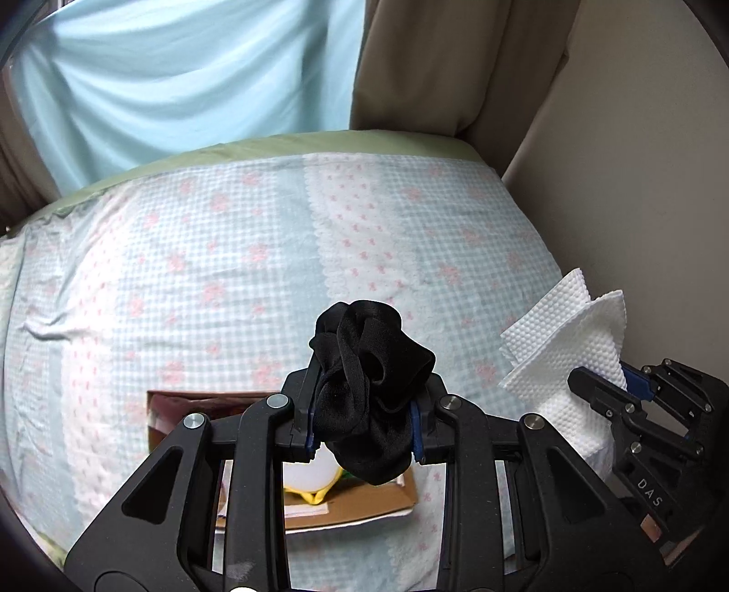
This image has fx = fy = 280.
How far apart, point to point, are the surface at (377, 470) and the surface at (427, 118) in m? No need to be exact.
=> 0.86
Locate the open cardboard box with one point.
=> (359, 506)
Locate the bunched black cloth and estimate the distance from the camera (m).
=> (369, 387), 0.08m
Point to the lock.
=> not visible
